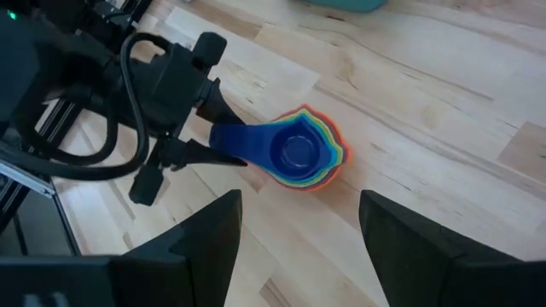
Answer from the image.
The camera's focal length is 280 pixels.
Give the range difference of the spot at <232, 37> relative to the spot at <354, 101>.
5.4 inches.
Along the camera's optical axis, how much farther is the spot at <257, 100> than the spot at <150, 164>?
6.5 inches.
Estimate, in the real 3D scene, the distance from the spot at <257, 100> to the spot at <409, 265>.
14.3 inches.
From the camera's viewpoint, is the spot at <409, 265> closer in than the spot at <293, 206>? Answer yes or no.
Yes.
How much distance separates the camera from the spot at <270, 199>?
14.0 inches.
